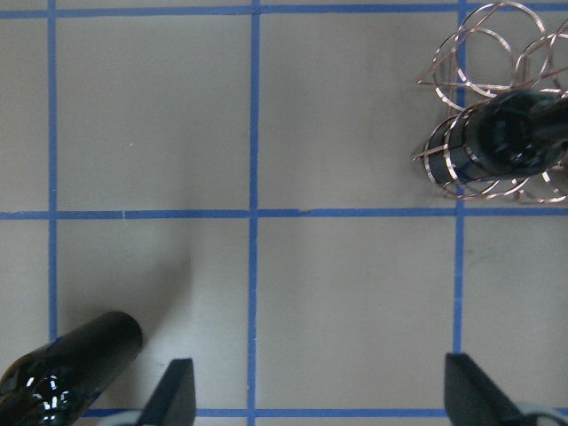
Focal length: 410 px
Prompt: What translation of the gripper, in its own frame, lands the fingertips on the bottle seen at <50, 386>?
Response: Left: 20.2 centimeters, then down: 9.6 centimeters, then forward: 16.1 centimeters

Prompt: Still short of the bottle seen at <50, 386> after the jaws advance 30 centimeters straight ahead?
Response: No

